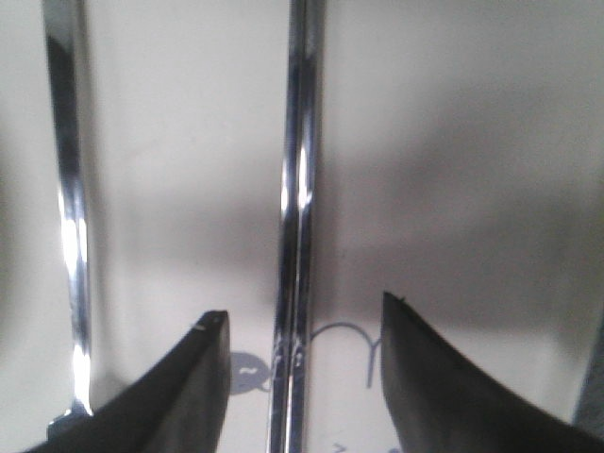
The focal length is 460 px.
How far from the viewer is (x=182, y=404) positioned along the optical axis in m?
0.076

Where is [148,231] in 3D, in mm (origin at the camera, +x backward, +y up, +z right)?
(-146, -5, -47)

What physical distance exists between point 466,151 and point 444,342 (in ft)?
0.207

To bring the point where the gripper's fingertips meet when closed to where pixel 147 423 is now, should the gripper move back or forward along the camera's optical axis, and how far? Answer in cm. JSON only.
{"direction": "back", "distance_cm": 4.8}

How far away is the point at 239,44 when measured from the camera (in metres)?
0.128

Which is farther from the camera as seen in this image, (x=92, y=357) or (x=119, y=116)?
(x=92, y=357)

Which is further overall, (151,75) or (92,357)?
(92,357)

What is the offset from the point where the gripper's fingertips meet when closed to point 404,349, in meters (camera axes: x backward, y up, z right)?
(0.022, 0.005, 0.018)

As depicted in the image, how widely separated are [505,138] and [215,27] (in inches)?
3.40

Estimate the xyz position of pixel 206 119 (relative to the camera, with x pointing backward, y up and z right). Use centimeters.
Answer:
(-13.5, 2.8, -2.7)

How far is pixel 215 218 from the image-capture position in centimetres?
14.4

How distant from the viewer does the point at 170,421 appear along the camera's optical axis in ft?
0.229

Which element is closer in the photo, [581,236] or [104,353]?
[581,236]

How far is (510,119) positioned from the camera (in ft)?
0.430

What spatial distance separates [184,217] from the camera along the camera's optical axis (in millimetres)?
144

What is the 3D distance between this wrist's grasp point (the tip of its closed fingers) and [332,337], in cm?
3.9

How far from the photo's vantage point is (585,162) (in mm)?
133

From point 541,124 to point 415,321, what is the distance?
0.232 ft

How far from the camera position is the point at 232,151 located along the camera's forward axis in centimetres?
13.8

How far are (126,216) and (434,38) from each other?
0.104 m

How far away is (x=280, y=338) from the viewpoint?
0.154 meters

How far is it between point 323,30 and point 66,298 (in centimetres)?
11.6

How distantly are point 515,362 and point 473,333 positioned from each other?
1.8 centimetres

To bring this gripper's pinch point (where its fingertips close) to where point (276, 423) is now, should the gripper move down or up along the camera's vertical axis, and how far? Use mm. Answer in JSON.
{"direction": "down", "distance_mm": 40}

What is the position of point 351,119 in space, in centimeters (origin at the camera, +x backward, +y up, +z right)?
(-13.3, 2.8, 1.5)
